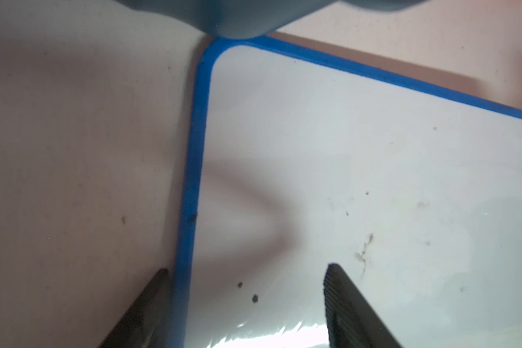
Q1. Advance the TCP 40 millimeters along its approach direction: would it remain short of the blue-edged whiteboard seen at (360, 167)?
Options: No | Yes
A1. Yes

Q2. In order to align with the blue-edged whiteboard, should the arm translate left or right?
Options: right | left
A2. right

